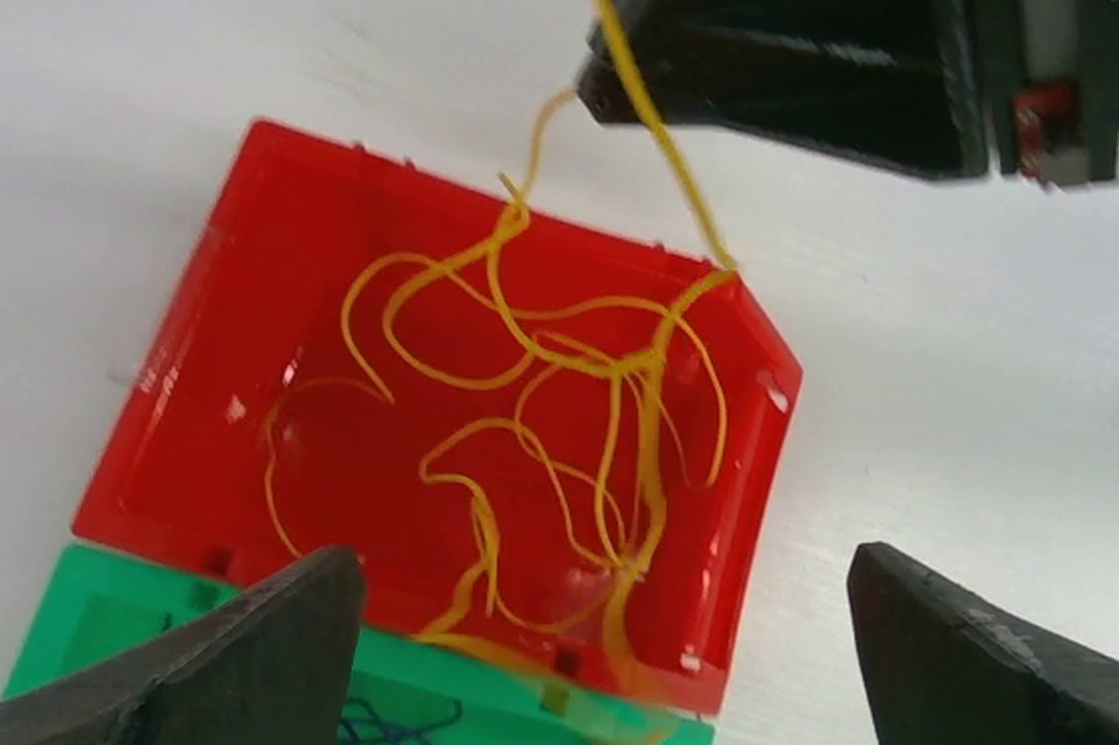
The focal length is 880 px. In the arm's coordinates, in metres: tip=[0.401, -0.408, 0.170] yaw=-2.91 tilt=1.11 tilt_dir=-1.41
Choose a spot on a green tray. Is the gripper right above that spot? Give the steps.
Green tray: pixel (118, 600)
Spot straight below the gripper: (555, 604)
Gap right in the picture ≈ -0.107 m
Gap up in the picture ≈ -0.002 m
Picture right, in the arm's axes = (cos(yaw), sin(yaw)) = (cos(-2.91), sin(-2.91)) = (-0.973, -0.230)
Picture up, in the arm's axes = (-sin(yaw), cos(yaw)) = (0.230, -0.973)
Move = gap right × picture right + gap up × picture up = -0.107 × (-0.973, -0.230) + (-0.002) × (0.230, -0.973) = (0.104, 0.027) m
New position = tip + move = (0.401, -0.408) + (0.104, 0.027) = (0.505, -0.381) m
Distance to move = √(0.104² + 0.027²) = 0.107 m
Lined up (within 0.02 m)? 0.107 ≥ 0.02, so no
